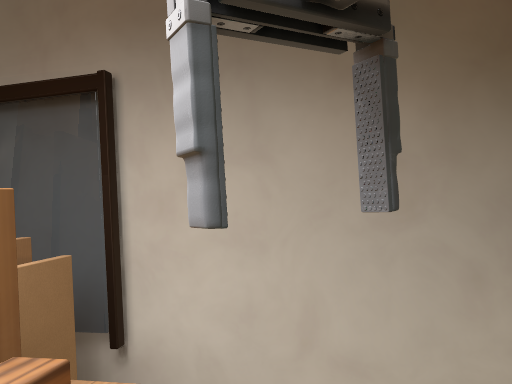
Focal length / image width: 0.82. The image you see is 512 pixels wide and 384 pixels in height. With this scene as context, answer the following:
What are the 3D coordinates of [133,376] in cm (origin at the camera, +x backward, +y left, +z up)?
(-219.8, 63.4, -95.5)

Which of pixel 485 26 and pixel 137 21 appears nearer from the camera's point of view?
pixel 485 26

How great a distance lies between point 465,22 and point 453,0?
0.110 m

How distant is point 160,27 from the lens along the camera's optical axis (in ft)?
7.080

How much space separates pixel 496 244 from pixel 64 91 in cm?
216.4

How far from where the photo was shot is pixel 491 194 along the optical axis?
1.803m

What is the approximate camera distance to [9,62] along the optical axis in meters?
2.372

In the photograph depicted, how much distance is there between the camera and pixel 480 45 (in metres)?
1.812

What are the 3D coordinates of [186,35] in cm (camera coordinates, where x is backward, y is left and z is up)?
(-19.8, 3.2, 7.3)

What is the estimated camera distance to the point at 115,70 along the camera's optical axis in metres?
2.218

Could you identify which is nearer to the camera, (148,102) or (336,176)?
(336,176)

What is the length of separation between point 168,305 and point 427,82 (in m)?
1.620

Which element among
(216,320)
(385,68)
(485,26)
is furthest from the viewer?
(216,320)

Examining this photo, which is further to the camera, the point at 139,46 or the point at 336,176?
the point at 139,46

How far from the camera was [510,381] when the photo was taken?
70.40 inches

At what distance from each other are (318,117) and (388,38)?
173.8 centimetres

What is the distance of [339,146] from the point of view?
1.951m

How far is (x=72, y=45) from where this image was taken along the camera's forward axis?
2.278 metres

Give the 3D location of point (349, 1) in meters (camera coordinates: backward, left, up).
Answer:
(-0.220, -0.048, 0.099)

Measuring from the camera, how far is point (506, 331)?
179.1cm

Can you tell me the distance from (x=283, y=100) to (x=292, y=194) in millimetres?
447

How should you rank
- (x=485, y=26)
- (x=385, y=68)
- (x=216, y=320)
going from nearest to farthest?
(x=385, y=68) → (x=485, y=26) → (x=216, y=320)

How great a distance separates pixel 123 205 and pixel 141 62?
743 mm
